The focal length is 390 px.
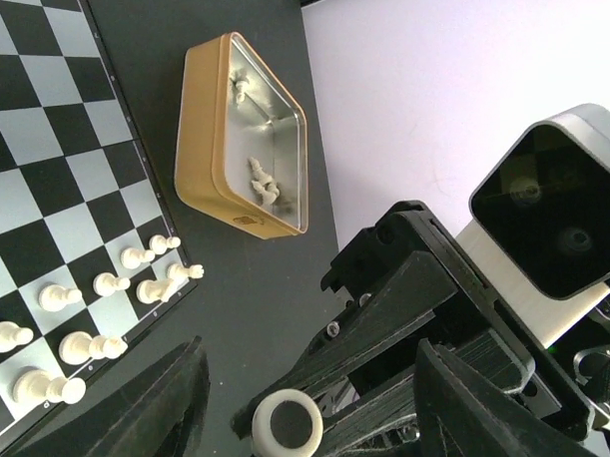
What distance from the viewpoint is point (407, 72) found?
2.459 feet

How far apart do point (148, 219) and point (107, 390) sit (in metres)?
0.13

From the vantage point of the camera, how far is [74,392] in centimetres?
20.3

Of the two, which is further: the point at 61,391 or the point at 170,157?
the point at 170,157

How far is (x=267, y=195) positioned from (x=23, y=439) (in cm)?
34.7

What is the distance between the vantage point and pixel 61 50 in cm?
26.5

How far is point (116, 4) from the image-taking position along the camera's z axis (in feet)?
1.10

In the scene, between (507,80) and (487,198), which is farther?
(507,80)

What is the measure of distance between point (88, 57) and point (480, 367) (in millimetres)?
317

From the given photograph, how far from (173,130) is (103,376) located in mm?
226

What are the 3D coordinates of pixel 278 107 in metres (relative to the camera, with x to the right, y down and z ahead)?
(-0.037, -0.168, 0.541)

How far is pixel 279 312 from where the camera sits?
1.712 ft

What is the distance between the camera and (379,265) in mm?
155

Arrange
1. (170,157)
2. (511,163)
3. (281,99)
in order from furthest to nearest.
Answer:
1. (281,99)
2. (170,157)
3. (511,163)

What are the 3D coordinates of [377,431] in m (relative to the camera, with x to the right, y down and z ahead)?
(0.019, 0.052, 0.100)

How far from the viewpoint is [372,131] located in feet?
2.56

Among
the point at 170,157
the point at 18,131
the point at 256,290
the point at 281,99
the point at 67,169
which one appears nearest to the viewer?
the point at 18,131

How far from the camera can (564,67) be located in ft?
2.12

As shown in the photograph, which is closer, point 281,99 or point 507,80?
point 281,99

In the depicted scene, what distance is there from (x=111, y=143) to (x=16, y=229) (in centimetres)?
9.7

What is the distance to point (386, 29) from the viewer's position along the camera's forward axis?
761 millimetres

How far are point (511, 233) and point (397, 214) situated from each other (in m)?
0.04

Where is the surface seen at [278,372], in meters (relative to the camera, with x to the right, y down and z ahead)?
(-0.034, 0.184, 0.498)
